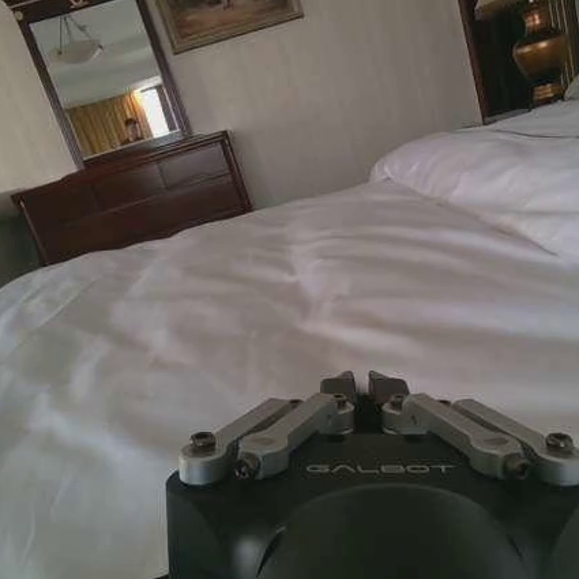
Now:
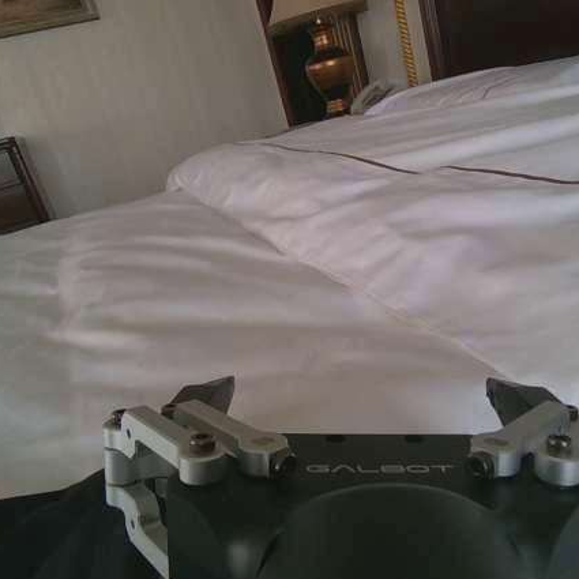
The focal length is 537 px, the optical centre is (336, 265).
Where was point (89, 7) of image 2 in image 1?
[295, 6]
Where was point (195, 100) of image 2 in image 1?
[388, 91]
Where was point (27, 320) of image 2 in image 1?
[276, 307]
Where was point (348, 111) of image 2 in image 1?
[560, 96]
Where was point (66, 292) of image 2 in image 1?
[305, 281]
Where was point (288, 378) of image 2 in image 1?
out of view
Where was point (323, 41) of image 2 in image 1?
[535, 21]
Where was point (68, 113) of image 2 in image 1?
[272, 108]
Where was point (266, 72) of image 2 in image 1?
[461, 60]
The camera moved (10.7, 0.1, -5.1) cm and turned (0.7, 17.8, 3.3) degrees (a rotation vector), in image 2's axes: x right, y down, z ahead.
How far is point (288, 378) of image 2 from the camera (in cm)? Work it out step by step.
Match in image 1: out of view, so can't triangulate
Depth ~ 36.1 cm
